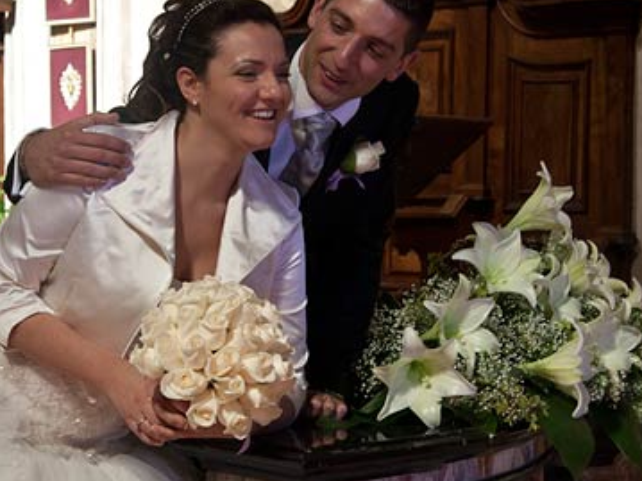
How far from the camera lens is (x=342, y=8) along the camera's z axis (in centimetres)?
227

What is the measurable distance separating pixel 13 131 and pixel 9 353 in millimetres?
6900

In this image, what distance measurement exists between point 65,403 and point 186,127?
0.52 m

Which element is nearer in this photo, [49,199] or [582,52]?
[49,199]

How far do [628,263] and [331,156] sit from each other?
3880 mm

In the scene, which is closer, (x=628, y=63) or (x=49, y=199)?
(x=49, y=199)

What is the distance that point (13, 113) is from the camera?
895 centimetres

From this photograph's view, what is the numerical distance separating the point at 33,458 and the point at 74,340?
0.22 metres

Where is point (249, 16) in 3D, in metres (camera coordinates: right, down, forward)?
(-0.12, -0.36, 2.10)

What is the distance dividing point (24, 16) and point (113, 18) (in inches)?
30.0

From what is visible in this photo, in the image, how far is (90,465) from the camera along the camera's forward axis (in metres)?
2.17

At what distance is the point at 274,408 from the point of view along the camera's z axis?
6.13 feet

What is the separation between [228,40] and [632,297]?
40.8 inches

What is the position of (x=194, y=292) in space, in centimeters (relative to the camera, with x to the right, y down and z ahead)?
(-18, 7, 187)

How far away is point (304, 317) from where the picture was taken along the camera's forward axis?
7.43 ft

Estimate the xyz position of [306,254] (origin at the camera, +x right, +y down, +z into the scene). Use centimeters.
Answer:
(-3, 3, 255)

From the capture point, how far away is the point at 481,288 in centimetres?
246

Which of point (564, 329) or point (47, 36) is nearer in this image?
point (564, 329)

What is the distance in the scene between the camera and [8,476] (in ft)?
6.84

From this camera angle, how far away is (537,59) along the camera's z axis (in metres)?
6.25

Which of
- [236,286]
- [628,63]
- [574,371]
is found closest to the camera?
[236,286]

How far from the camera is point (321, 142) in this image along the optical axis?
2.41 meters

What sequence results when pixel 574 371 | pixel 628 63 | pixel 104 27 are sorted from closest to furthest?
1. pixel 574 371
2. pixel 628 63
3. pixel 104 27
